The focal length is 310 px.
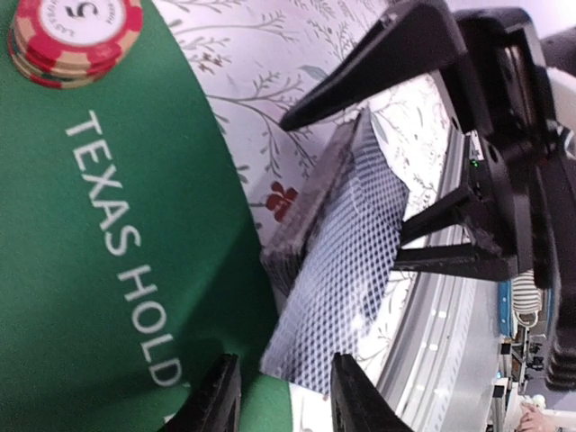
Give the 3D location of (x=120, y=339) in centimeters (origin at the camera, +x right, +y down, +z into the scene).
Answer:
(-4.7, 3.6, 7.3)

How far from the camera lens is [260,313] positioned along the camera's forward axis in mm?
109

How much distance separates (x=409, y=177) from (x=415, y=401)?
0.591ft

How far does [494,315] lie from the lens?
469mm

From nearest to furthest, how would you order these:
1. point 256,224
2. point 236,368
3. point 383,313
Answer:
1. point 236,368
2. point 256,224
3. point 383,313

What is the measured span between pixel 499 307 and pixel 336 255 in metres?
0.60

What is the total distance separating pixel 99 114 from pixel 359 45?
0.11 m

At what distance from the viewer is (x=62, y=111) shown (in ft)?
0.23

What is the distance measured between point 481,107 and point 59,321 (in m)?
0.17

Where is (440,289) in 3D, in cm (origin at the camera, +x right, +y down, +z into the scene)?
(14.0, 7.0, 24.8)

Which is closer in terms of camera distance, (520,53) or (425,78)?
(520,53)

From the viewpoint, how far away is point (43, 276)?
6.1cm

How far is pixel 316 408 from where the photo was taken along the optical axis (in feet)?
0.41

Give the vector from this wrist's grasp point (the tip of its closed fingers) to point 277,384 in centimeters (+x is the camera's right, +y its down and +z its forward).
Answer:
(-0.3, 1.7, 1.5)

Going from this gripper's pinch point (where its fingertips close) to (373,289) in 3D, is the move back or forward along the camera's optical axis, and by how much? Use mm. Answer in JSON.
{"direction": "forward", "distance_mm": 29}

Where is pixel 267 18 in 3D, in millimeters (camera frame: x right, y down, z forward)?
(-9, -103, 141)

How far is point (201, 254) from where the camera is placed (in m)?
0.10

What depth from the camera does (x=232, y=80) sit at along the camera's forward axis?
0.12 metres

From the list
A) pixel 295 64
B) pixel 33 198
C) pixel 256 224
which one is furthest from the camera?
pixel 295 64

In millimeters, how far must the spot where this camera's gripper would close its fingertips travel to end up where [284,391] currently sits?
27

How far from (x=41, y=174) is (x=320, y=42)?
0.554ft

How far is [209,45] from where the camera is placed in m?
0.11

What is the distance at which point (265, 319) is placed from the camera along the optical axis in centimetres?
11.1

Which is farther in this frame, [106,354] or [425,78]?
[425,78]

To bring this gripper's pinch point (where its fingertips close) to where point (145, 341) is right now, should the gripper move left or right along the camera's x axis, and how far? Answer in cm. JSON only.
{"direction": "left", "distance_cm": 4.1}
